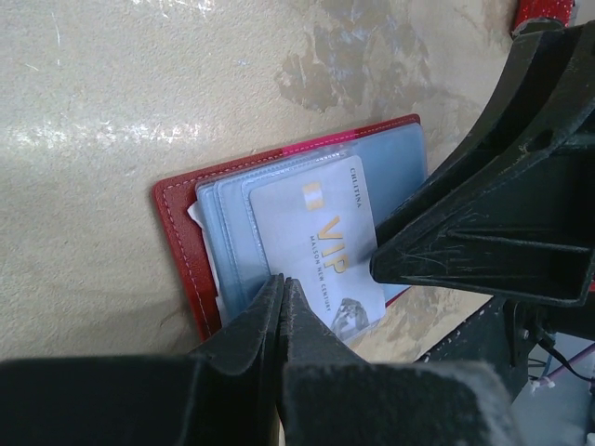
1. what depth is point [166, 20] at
12.5 centimeters
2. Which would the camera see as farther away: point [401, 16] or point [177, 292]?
point [401, 16]
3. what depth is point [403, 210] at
17.0 centimeters
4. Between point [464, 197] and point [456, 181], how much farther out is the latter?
2.6 centimeters
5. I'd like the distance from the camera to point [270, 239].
14.5 centimeters
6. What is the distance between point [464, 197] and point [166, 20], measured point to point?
12.5 centimeters
